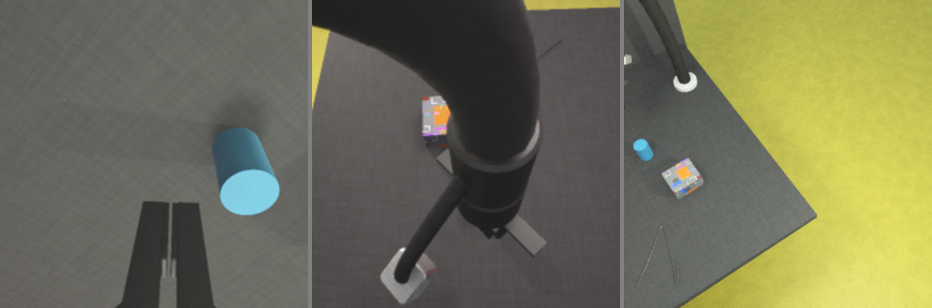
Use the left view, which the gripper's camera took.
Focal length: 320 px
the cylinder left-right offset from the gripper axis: Right: 0.052 m.
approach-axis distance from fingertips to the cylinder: 0.094 m.
